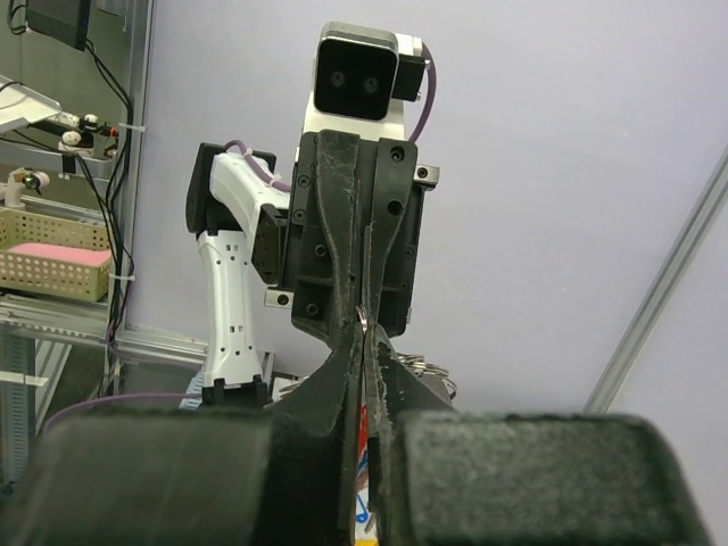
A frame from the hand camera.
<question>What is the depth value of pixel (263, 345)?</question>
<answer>around 893 millimeters</answer>
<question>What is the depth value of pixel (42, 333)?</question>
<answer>around 781 millimeters</answer>
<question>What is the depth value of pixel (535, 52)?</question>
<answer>around 714 millimeters</answer>
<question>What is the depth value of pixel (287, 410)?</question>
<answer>around 78 millimeters</answer>
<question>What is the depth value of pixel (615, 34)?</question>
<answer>around 713 millimeters</answer>
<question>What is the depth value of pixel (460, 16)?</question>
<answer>around 685 millimeters</answer>
